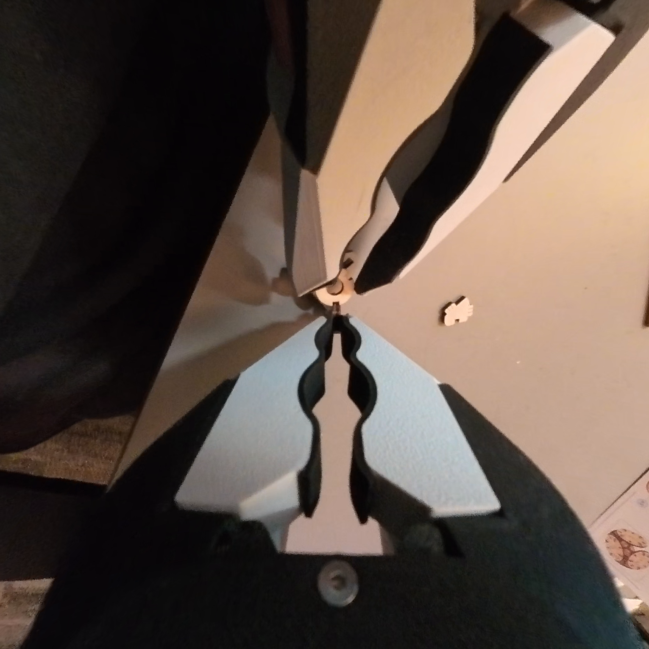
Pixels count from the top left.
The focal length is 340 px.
In this image, the depth of point [30, 166] is roughly 9.3 cm.
Straight-line distance, point [633, 513] to point [558, 98]: 41.8 cm.
Checking point [558, 98] against point [633, 513], the farther from the camera turns out to be point [633, 513].
Measured from the camera, the farther of point [447, 427] and point [519, 245] is point [519, 245].
The depth of point [460, 385] is 20.8 cm.
